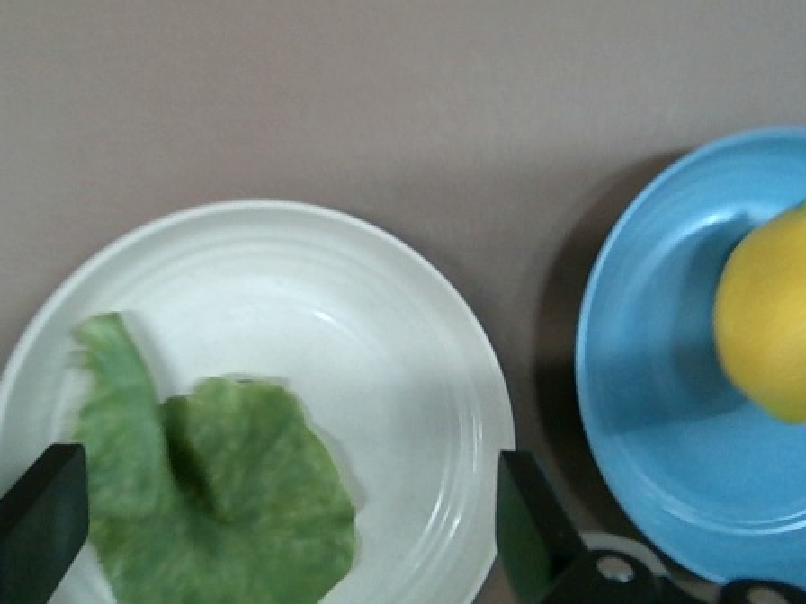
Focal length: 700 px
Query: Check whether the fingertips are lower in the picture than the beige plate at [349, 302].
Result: Yes.
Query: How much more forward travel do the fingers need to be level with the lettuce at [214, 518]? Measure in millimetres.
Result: That'd be 97 mm.
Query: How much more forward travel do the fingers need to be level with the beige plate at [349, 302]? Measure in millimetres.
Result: That'd be 122 mm.
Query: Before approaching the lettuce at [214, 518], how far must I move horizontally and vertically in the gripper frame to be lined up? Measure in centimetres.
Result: Shift 3.7 cm to the left and 6.1 cm down.
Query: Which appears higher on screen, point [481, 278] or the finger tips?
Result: In the frame, point [481, 278] appears higher than the finger tips.
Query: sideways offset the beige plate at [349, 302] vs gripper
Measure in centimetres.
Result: Probably 1.5 cm to the right.
